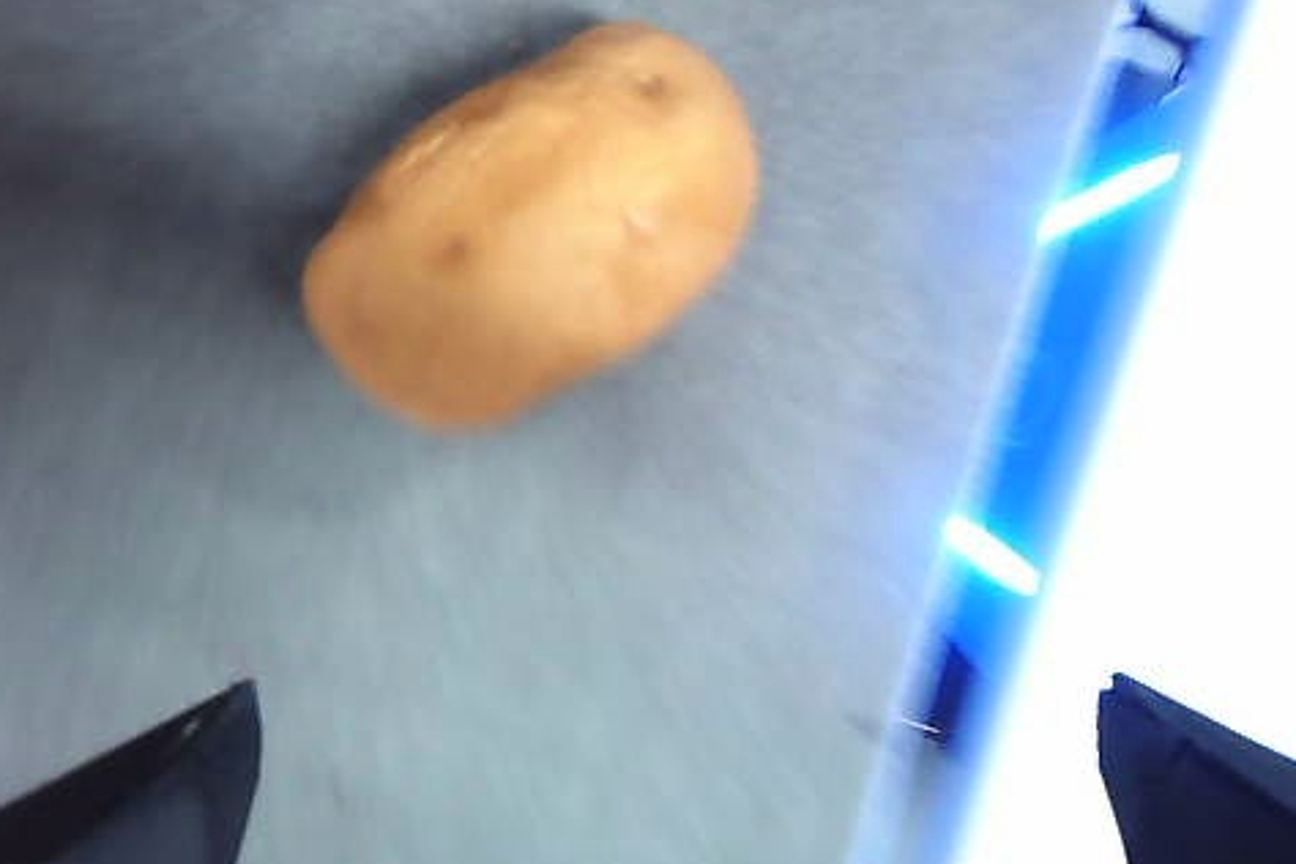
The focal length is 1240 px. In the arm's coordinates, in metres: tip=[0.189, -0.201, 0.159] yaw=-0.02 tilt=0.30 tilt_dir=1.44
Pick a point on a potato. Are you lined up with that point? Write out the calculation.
Potato: at (556, 214)
Going straight down, the gripper lands at: (662, 542)
Error right in the image ≈ -0.019 m
Error up in the image ≈ 0.068 m
Image right, in the arm's axes = (cos(yaw), sin(yaw)) = (cos(-0.02), sin(-0.02)) = (1.000, -0.020)
Image up, in the arm's axes = (-sin(yaw), cos(yaw)) = (0.020, 1.000)
Move = error right * image right + error up * image up = -0.019 * (1.000, -0.020) + 0.068 * (0.020, 1.000) = (-0.018, 0.068) m
Target = tip + move = (0.189, -0.201) + (-0.018, 0.068) = (0.171, -0.133) m
Length of the move = sqrt((-0.018)^2 + 0.068^2) = 0.070 m
Lined up (within 0.02 m)? 0.070 >= 0.02, so no
